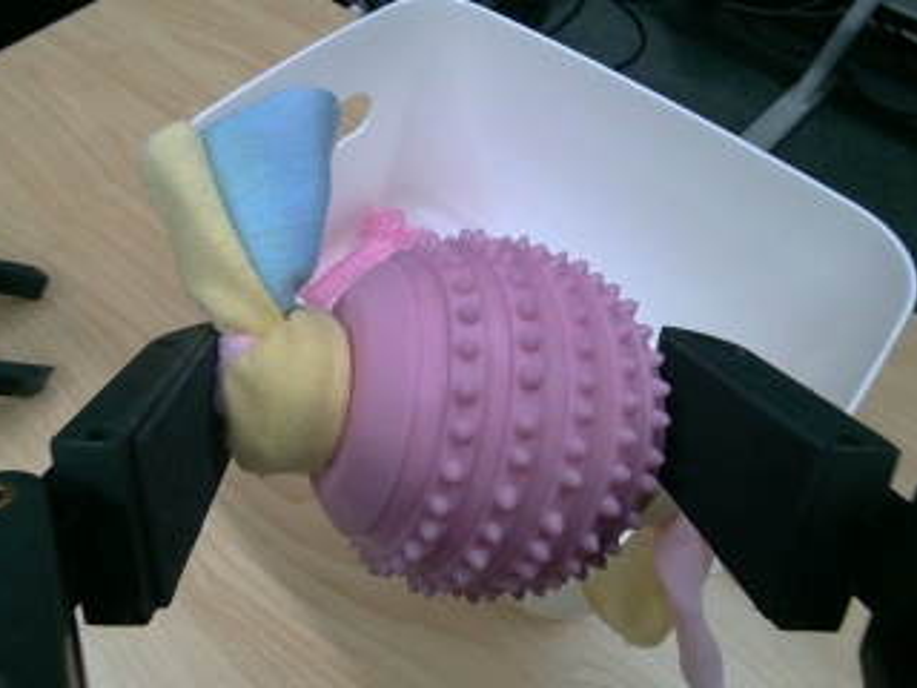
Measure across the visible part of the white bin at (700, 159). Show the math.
Physical span ≈ 27.7 cm
Edge pixels: (229, 93), (916, 275)
Span in the image = sqrt((916 - 229)^2 + (275 - 93)^2) = 711 px
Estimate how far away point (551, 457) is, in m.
0.080
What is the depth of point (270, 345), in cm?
8.7
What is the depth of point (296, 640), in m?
0.296
